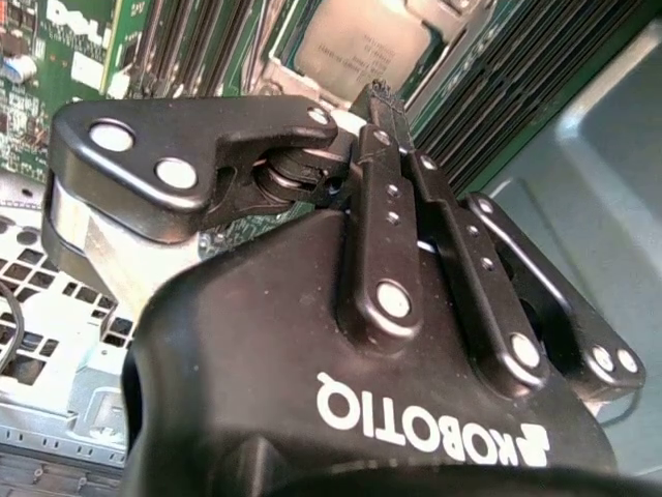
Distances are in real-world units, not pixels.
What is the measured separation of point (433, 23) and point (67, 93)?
15.9 cm

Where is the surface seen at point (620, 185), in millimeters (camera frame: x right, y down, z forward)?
(104, -22, 146)

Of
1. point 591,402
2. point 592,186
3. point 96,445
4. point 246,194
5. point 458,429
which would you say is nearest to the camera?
point 458,429

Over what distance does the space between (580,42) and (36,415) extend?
30.9cm

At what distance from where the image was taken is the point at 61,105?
185 millimetres

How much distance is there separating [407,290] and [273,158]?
5.4cm

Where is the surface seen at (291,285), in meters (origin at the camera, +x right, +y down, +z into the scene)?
(-0.006, 0.006, 0.064)

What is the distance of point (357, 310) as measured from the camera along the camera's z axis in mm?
60

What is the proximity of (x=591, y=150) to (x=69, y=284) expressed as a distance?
28.7 cm

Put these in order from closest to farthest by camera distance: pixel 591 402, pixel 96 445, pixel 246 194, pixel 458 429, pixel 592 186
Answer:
1. pixel 458 429
2. pixel 591 402
3. pixel 246 194
4. pixel 592 186
5. pixel 96 445

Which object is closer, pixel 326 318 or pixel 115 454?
pixel 326 318

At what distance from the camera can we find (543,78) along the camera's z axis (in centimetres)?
17.0

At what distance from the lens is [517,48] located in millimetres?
162

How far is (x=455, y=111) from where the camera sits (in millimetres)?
180

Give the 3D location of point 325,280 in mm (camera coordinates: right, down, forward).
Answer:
(-1, 5, 68)

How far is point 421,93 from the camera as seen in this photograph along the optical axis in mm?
176

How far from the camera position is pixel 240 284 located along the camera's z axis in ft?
0.198

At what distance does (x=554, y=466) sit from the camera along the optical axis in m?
0.061

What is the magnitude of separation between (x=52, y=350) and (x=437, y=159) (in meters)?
0.227

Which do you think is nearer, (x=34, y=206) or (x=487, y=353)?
(x=487, y=353)

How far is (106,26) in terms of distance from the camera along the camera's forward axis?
162mm

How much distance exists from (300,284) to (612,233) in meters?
0.125
